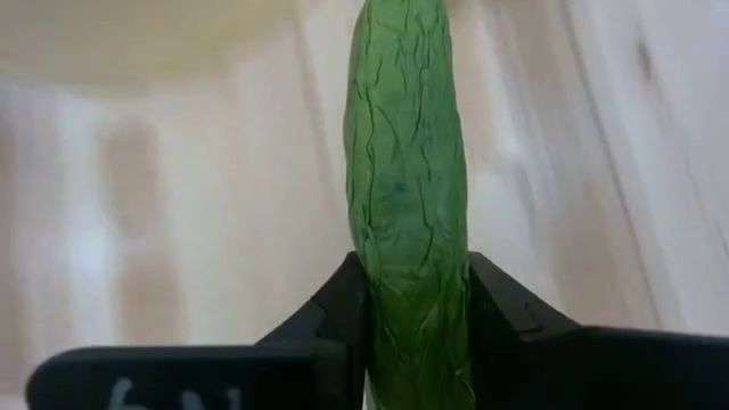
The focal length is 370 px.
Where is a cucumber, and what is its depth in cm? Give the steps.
Pixel: (403, 138)
Endpoints: (348, 207), (466, 202)
Size in pixels = sqrt((466 - 348)^2 + (207 - 202)^2) = 118 px
Actual size: about 2.8 cm
Depth = focal length * actual size / size in pixels = 370 * 2.8 / 118 = 8.8 cm
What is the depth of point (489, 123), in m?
0.165
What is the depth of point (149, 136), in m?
0.199
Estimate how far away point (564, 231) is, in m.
0.156
